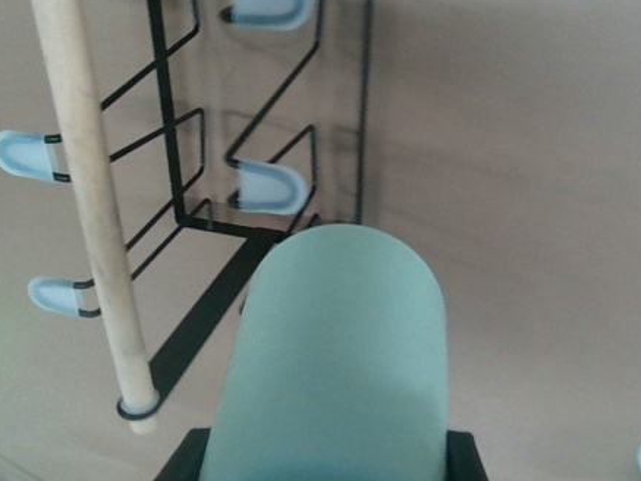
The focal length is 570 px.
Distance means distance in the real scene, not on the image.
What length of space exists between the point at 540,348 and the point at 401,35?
0.235m

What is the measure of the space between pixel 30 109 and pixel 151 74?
10.2cm

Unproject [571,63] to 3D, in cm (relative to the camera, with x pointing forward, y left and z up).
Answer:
(29.7, -13.6, 9.6)

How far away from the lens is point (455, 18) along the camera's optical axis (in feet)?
0.995

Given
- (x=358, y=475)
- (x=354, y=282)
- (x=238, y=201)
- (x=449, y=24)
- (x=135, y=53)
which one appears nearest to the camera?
(x=358, y=475)

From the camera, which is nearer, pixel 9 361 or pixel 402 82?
pixel 402 82

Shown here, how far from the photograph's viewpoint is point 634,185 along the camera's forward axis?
1.047 ft

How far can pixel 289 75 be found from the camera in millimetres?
342

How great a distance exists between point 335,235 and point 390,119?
7.31 inches

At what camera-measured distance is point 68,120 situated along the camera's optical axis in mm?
190

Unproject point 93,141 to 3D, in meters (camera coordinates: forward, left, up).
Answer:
(0.194, 0.074, 0.033)

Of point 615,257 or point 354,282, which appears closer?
point 354,282

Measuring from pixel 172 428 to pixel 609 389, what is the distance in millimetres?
392

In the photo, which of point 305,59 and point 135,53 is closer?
point 305,59

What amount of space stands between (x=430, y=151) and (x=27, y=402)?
1.609 feet

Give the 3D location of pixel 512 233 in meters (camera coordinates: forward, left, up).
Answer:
(0.356, -0.124, 0.004)

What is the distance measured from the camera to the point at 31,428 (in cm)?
61.7

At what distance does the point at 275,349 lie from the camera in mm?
140

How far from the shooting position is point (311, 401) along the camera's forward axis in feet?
0.409

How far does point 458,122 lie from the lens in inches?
13.03

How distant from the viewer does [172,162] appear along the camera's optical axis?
396 millimetres

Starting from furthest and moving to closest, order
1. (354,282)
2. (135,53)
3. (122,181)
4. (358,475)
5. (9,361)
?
(9,361)
(122,181)
(135,53)
(354,282)
(358,475)
